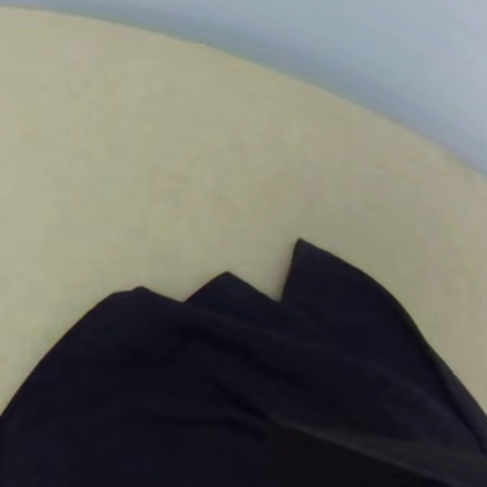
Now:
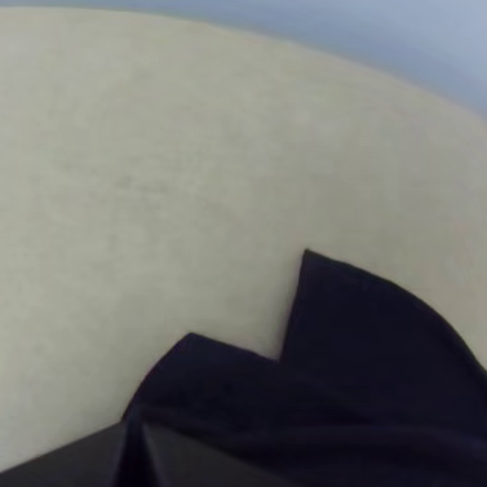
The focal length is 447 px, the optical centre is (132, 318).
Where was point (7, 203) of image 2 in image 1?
[63, 174]
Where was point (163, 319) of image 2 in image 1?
[182, 274]
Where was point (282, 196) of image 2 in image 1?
[272, 195]
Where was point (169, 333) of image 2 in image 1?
[190, 281]
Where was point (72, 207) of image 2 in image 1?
[115, 184]
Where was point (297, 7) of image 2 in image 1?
[300, 46]
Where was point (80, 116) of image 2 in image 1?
[123, 115]
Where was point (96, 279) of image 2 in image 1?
[131, 239]
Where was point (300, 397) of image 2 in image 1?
[277, 340]
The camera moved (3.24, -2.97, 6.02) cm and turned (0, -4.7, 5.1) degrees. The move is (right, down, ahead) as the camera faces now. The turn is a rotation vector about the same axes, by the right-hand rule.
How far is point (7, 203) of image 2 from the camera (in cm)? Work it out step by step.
Match in image 1: (63, 174)
Lens distortion: too large to triangulate
Depth by eye: about 20.7 cm
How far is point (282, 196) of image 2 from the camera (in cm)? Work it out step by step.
Match in image 1: (272, 195)
Lens distortion: too large to triangulate
Depth by eye: about 21.3 cm
